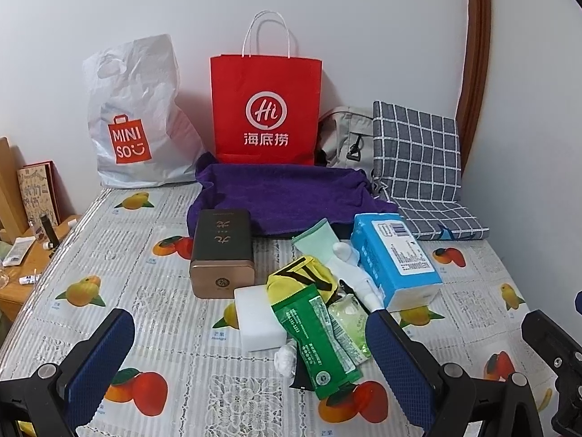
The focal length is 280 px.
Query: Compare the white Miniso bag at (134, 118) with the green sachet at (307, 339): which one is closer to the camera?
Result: The green sachet
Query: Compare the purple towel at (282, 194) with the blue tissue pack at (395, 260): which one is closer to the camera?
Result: The blue tissue pack
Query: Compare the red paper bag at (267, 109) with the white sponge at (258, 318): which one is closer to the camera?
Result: The white sponge
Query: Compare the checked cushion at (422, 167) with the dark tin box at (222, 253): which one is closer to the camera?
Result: The dark tin box
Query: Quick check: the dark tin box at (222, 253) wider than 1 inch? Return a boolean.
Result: True
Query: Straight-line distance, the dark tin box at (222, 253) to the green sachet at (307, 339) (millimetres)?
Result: 147 millimetres
